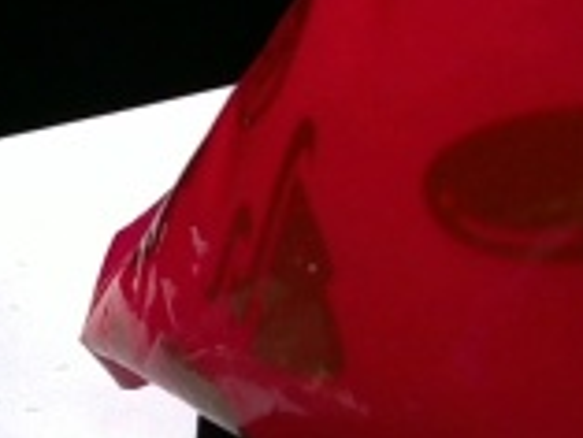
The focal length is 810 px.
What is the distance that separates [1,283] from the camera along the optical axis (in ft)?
0.951

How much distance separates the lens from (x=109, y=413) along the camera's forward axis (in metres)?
0.233

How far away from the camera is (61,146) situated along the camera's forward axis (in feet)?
1.286

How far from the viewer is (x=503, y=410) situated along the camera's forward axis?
2.16 inches

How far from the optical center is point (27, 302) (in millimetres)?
280

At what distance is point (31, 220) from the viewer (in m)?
0.330

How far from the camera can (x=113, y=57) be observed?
1.995ft
